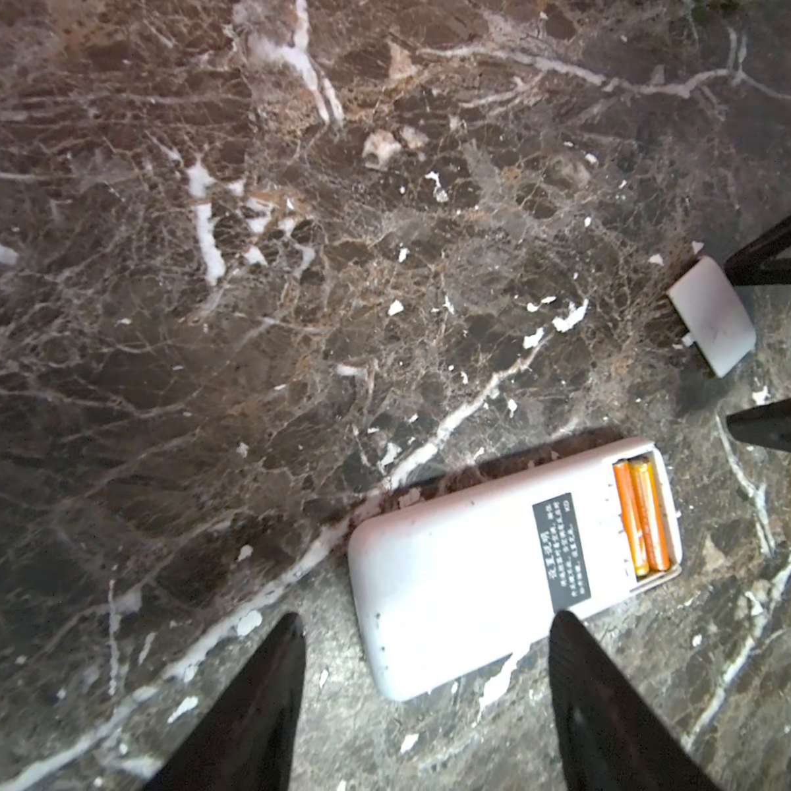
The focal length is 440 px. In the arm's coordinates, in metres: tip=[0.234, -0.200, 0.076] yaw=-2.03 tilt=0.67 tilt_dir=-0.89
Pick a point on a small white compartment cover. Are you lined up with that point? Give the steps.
Small white compartment cover: at (711, 318)
Going straight down, the gripper lands at: (368, 576)
Error right in the image ≈ 0.168 m
Error up in the image ≈ 0.095 m
Image right, in the arm's axes = (cos(yaw), sin(yaw)) = (cos(-2.03), sin(-2.03)) = (-0.443, -0.896)
Image up, in the arm's axes = (-sin(yaw), cos(yaw)) = (0.896, -0.443)
Move = error right × image right + error up × image up = 0.168 × (-0.443, -0.896) + 0.095 × (0.896, -0.443) = (0.011, -0.193) m
Target = tip + move = (0.234, -0.200) + (0.011, -0.193) = (0.245, -0.393) m
Length of the move = √(0.011² + (-0.193)²) = 0.193 m
Lined up (within 0.02 m)? 0.193 ≥ 0.02, so no
